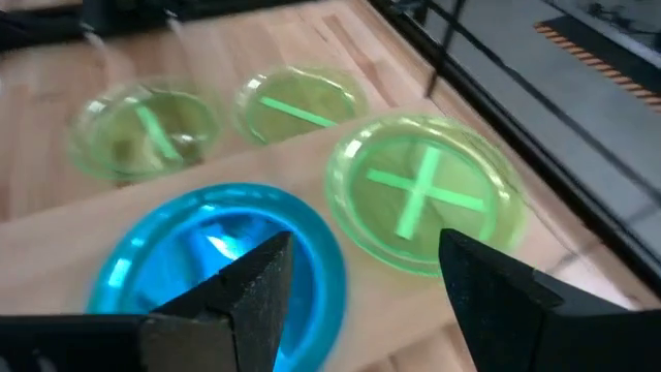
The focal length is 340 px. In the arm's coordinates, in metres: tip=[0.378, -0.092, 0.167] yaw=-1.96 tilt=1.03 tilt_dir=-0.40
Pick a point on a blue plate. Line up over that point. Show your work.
Blue plate: at (191, 237)
Where the gripper would land: (349, 345)
Offset right in the picture ≈ -0.117 m
Offset up in the picture ≈ 0.071 m
Picture right, in the arm's axes = (cos(yaw), sin(yaw)) = (cos(-1.96), sin(-1.96)) = (-0.379, -0.925)
Picture up, in the arm's axes = (-sin(yaw), cos(yaw)) = (0.925, -0.379)
Move = offset right × picture right + offset up × picture up = -0.117 × (-0.379, -0.925) + 0.071 × (0.925, -0.379) = (0.110, 0.081) m
Target = tip + move = (0.378, -0.092) + (0.110, 0.081) = (0.488, -0.011) m
Distance to move = √(0.110² + 0.081²) = 0.137 m
Lined up before moving (within 0.02 m)? 0.137 ≥ 0.02, so no
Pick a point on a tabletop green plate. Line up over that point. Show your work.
Tabletop green plate: at (420, 179)
Where the gripper would land: (349, 345)
Offset right in the picture ≈ 0.063 m
Offset up in the picture ≈ 0.133 m
Picture right, in the arm's axes = (cos(yaw), sin(yaw)) = (cos(-1.96), sin(-1.96)) = (-0.379, -0.925)
Picture up, in the arm's axes = (-sin(yaw), cos(yaw)) = (0.925, -0.379)
Move = offset right × picture right + offset up × picture up = 0.063 × (-0.379, -0.925) + 0.133 × (0.925, -0.379) = (0.099, -0.109) m
Target = tip + move = (0.378, -0.092) + (0.099, -0.109) = (0.477, -0.201) m
Distance to move = √(0.099² + (-0.109)²) = 0.147 m
Lined up before moving (within 0.02 m)? 0.147 ≥ 0.02, so no
